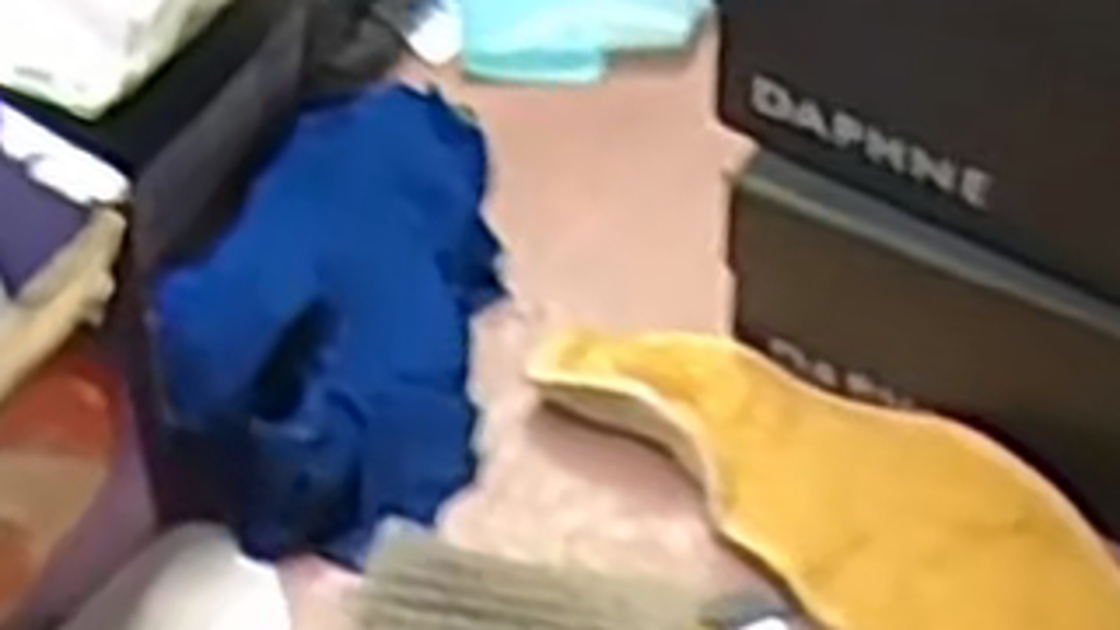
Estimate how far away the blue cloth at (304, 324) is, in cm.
76.3
